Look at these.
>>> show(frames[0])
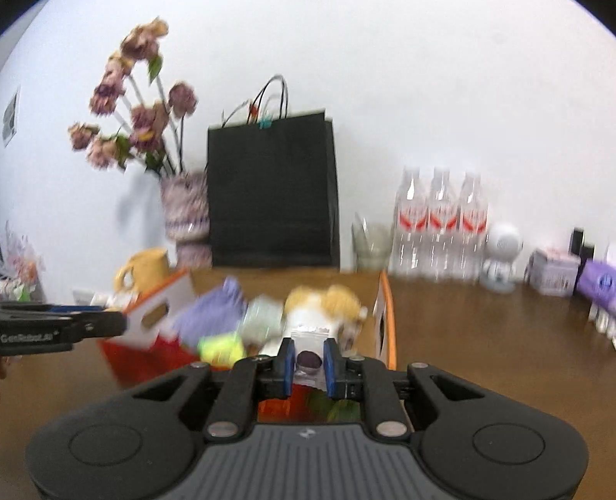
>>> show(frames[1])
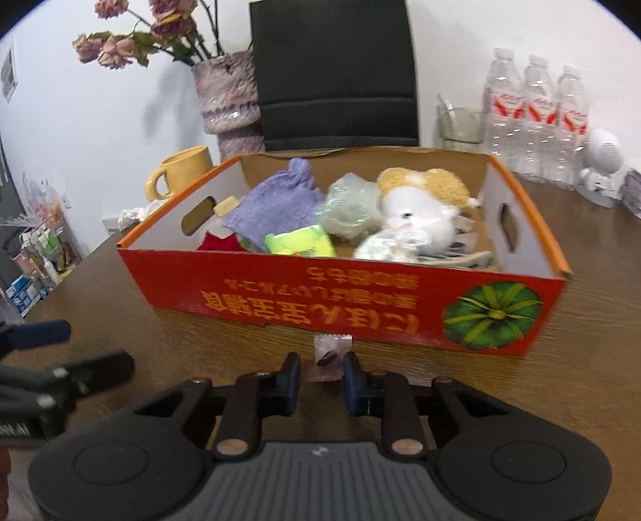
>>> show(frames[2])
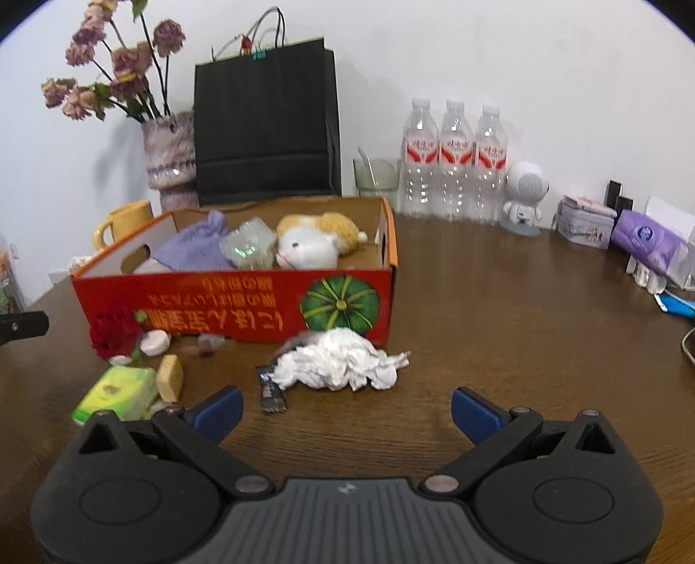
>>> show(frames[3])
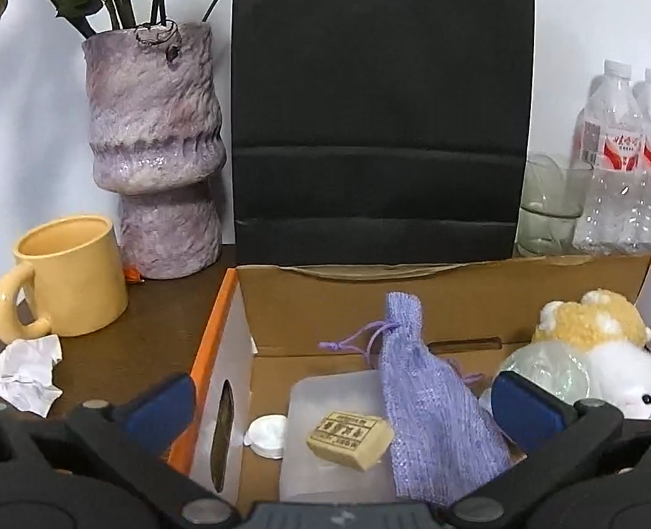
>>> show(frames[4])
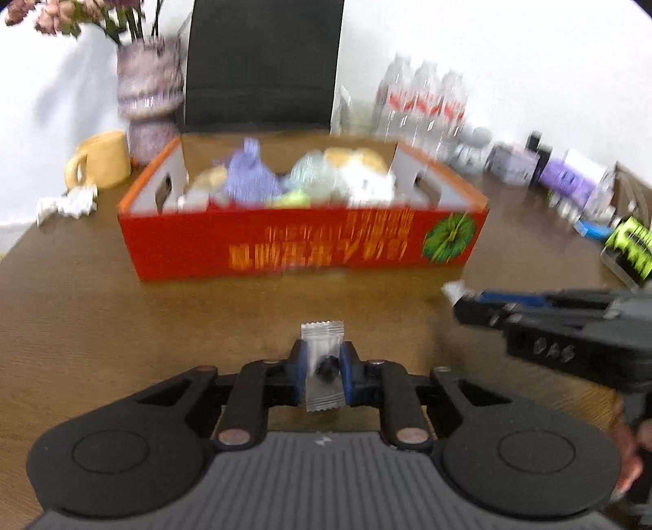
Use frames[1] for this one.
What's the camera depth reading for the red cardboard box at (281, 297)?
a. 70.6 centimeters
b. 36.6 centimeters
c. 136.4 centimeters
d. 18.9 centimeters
d.
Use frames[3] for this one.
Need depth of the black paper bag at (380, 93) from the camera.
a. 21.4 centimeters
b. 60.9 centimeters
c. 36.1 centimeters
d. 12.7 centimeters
c.
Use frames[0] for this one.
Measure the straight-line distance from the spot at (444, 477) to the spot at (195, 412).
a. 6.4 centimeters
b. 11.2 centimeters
a.
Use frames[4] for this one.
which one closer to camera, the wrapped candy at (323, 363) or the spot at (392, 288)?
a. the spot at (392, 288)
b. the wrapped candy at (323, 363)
b.
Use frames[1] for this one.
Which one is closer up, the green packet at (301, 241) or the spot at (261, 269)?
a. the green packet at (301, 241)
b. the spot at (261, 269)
b.
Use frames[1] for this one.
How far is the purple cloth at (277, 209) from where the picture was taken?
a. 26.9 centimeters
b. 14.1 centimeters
a.
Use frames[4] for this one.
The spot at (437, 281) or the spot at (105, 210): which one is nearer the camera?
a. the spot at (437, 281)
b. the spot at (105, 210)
a.
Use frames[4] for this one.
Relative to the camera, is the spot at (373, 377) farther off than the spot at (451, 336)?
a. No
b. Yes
a.
